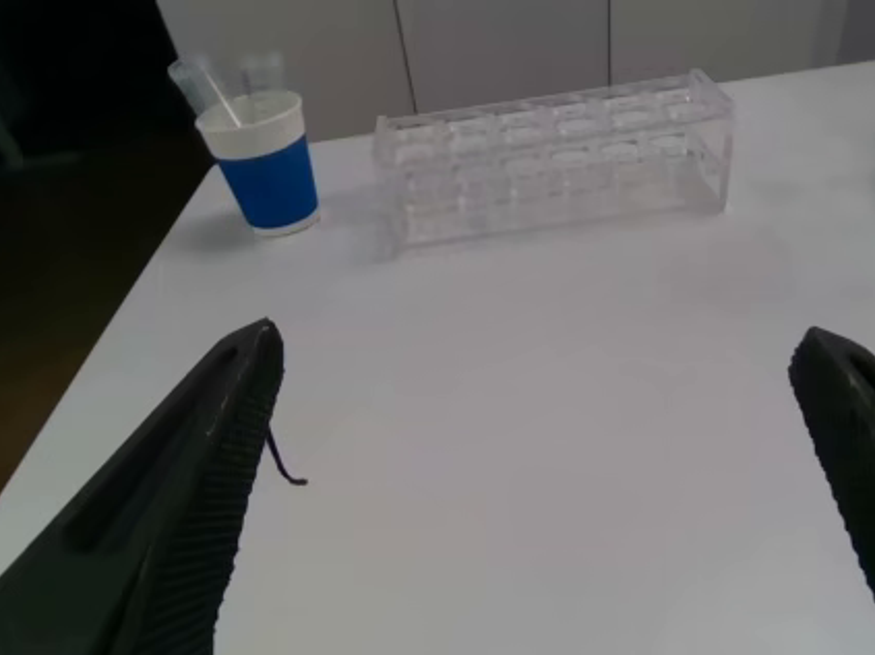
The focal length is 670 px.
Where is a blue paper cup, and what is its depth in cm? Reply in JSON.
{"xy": [263, 156], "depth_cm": 48.0}
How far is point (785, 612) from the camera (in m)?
0.250
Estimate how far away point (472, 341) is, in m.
0.394
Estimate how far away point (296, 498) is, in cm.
32.3
